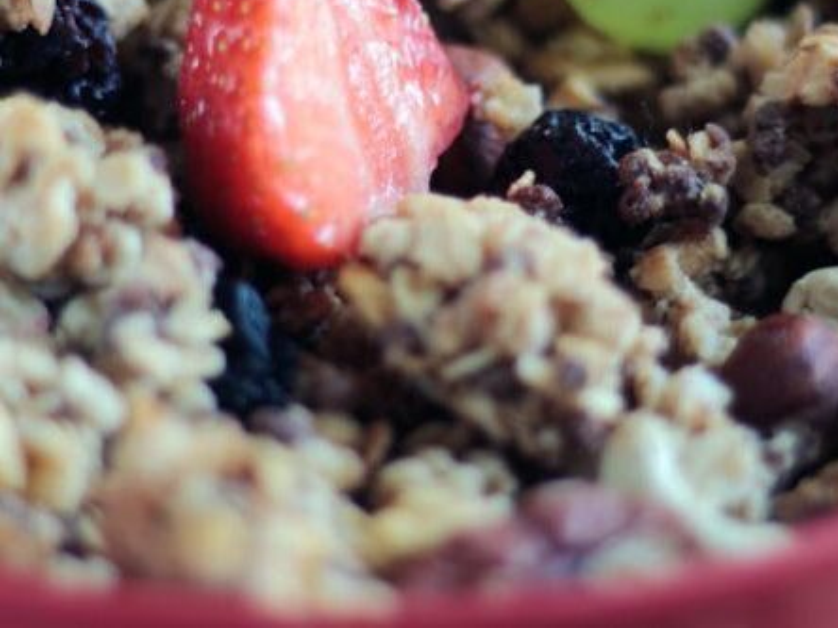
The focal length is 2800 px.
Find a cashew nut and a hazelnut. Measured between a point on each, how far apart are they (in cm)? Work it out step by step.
Cashew nut: pixel (691, 478), depth: about 21.6 cm
Hazelnut: pixel (793, 372), depth: about 22.5 cm
Difference across the image: about 1.2 cm
Depth difference = 22.5 - 21.6 = 0.9 cm
Distance = sqrt(difference across the image^2 + depth difference^2) = sqrt(1.2^2 + 0.9^2) = 1.5 cm
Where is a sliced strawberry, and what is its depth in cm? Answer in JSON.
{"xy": [304, 63], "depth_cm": 23.5}
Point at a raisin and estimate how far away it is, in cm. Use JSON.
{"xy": [574, 168], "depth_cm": 24.2}
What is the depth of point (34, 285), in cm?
22.5
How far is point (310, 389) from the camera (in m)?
0.224
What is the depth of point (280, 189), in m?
0.230
